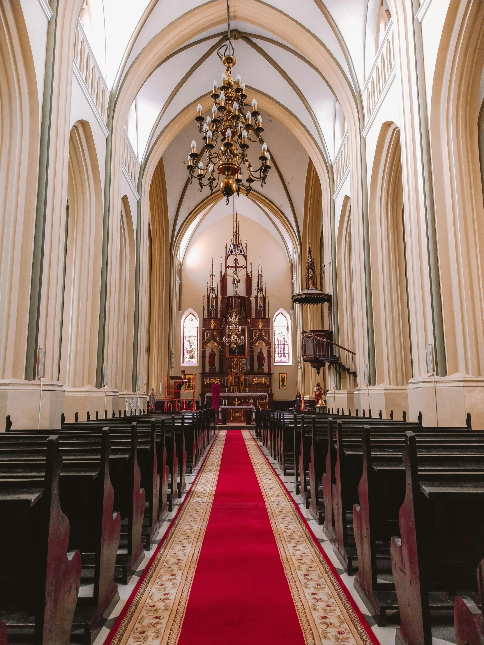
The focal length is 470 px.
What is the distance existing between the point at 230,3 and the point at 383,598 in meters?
13.4

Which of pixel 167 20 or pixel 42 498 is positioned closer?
pixel 42 498

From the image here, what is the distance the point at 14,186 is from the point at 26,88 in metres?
1.42

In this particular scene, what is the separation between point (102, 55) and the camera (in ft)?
33.7

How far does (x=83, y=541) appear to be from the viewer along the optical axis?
261 centimetres

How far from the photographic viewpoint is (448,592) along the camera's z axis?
2.58 m

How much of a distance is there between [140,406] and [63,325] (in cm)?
412

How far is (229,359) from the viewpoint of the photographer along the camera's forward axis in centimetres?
2370

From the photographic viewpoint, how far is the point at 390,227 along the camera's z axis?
33.1ft

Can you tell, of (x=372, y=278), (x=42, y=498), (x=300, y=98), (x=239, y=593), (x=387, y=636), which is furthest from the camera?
(x=300, y=98)

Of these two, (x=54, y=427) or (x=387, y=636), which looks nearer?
(x=387, y=636)

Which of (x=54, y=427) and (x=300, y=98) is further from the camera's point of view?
(x=300, y=98)

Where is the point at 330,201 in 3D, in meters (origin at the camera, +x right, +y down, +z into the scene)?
(2.65, -3.60, 14.09)

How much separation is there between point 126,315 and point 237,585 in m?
10.7

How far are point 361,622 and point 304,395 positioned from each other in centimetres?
1795

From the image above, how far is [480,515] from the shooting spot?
2.03 metres

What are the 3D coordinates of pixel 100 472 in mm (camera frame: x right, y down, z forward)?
(-743, 787, 2469)

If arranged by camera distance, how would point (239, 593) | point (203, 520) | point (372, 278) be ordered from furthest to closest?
1. point (372, 278)
2. point (203, 520)
3. point (239, 593)

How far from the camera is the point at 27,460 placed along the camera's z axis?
259cm

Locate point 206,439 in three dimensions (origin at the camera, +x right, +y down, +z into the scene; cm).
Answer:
(-84, 275, 1113)

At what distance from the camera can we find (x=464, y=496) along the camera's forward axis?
1.92m

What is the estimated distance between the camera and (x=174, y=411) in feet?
57.4

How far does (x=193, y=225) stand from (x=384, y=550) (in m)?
22.5
